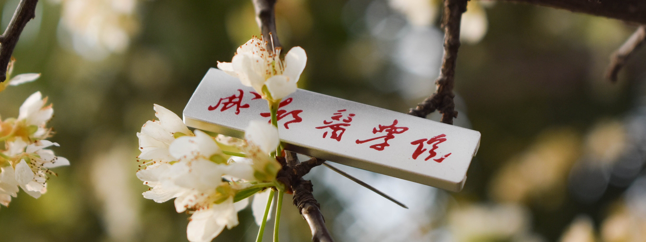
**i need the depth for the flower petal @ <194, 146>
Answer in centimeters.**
~6.8 cm

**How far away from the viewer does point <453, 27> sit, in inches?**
~3.8 in

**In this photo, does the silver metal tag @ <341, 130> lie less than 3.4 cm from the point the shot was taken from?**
no

